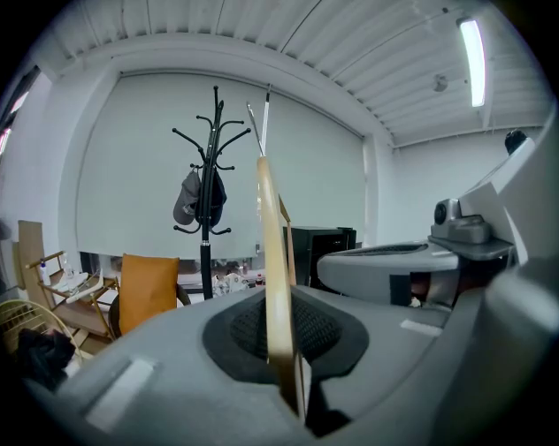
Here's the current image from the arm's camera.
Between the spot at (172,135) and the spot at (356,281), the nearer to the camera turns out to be the spot at (356,281).
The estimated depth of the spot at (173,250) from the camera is 34.4 in.
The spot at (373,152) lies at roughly 68.9 in from the camera.
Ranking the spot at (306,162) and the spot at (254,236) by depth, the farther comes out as the spot at (306,162).
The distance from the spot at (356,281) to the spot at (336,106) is 86.1 in.
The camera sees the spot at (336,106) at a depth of 53.7 in.
